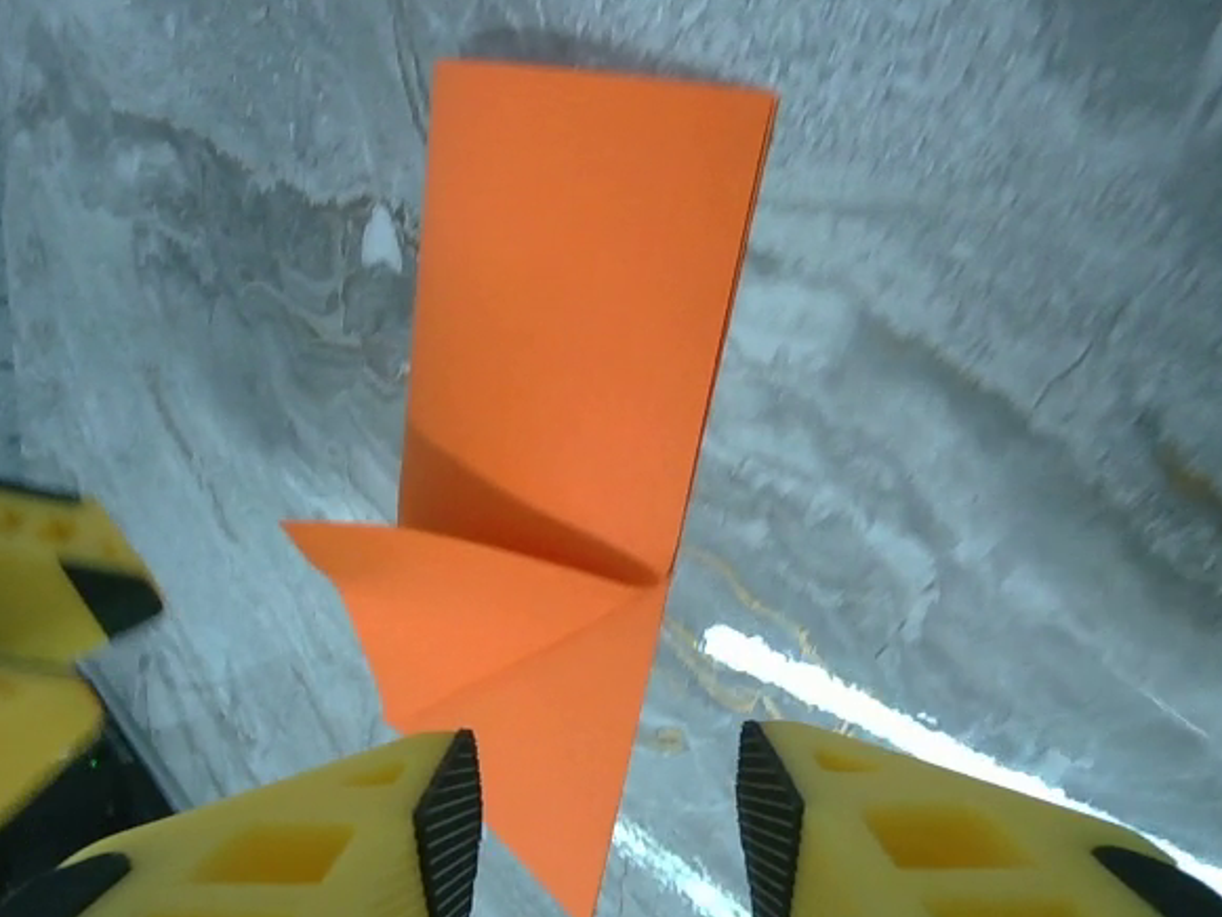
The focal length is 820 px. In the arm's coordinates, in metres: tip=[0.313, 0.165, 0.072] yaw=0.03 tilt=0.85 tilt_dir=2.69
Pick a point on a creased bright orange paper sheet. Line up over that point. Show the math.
Creased bright orange paper sheet: at (589, 198)
Spot straight below the gripper: (867, 639)
Offset right in the image ≈ -0.060 m
Offset up in the image ≈ 0.081 m
Image right, in the arm's axes = (cos(yaw), sin(yaw)) = (cos(0.03), sin(0.03)) = (1.000, 0.030)
Image up, in the arm's axes = (-sin(yaw), cos(yaw)) = (-0.030, 1.000)
Move = offset right * image right + offset up * image up = -0.060 * (1.000, 0.030) + 0.081 * (-0.030, 1.000) = (-0.062, 0.079) m
Target = tip + move = (0.313, 0.165) + (-0.062, 0.079) = (0.251, 0.244) m
Distance to move = sqrt((-0.062)^2 + 0.079^2) = 0.100 m
Lined up before moving (within 0.02 m)? 0.100 >= 0.02, so no
